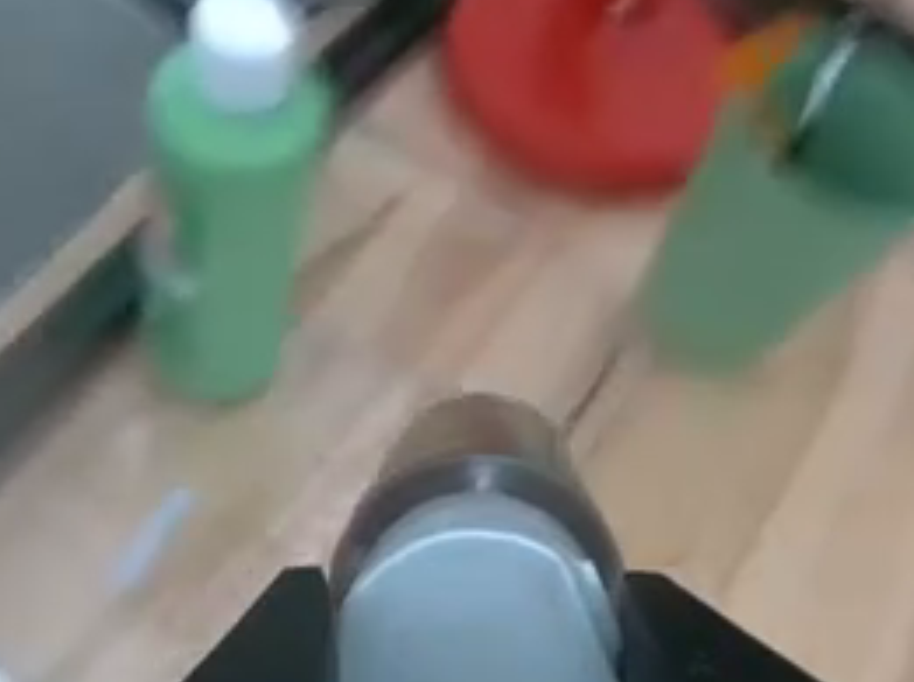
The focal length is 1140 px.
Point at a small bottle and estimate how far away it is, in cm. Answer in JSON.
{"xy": [239, 99], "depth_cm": 30.9}
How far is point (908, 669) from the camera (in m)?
0.436
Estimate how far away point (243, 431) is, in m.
0.425
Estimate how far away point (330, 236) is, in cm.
47.4
